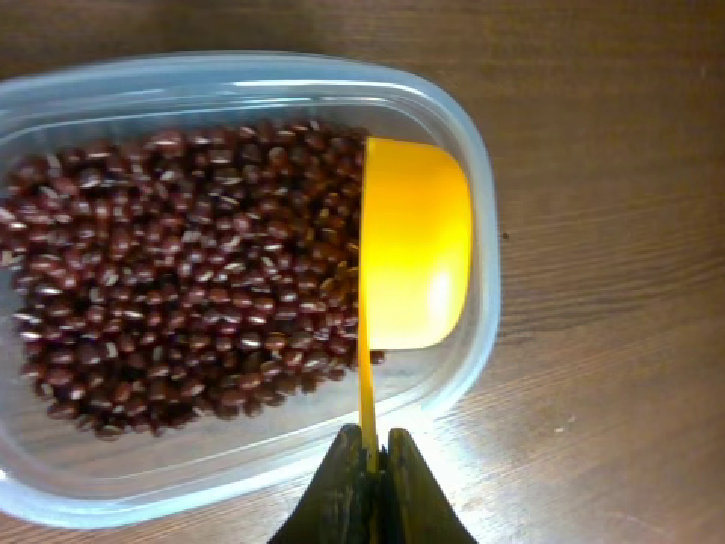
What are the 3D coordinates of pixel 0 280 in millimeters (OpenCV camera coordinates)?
(-102, 2, 141)

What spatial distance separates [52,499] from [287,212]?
10.1 centimetres

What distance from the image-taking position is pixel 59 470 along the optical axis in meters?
0.134

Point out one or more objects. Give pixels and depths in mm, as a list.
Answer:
- yellow scoop (416,241): 125 mm
- reddish-brown beans (160,287): 162 mm

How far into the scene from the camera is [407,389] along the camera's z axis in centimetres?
24.6

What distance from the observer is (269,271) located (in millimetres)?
162

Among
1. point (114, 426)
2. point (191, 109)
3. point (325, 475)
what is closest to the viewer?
point (325, 475)

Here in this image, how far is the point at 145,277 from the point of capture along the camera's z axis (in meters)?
0.158

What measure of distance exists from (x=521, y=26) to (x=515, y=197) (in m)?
0.086

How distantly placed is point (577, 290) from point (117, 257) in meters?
0.242

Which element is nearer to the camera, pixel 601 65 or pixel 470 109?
pixel 470 109

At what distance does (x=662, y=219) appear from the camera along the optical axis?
30.4 centimetres

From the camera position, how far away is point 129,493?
135 mm

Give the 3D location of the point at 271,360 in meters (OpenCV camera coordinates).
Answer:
(-0.031, 0.030, 0.167)

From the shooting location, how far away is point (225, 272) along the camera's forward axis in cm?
16.2

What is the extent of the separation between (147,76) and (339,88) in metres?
0.050

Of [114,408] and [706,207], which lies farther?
[706,207]

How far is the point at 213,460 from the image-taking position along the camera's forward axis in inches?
5.73
